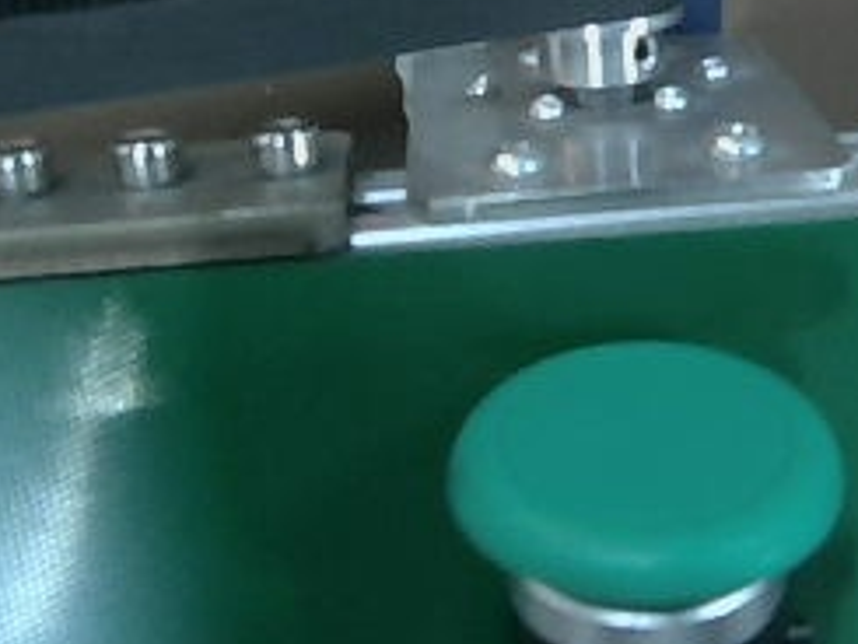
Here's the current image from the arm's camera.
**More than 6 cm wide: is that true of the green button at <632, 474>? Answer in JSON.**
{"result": false}

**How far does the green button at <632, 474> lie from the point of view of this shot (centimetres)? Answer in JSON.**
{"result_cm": 16.3}

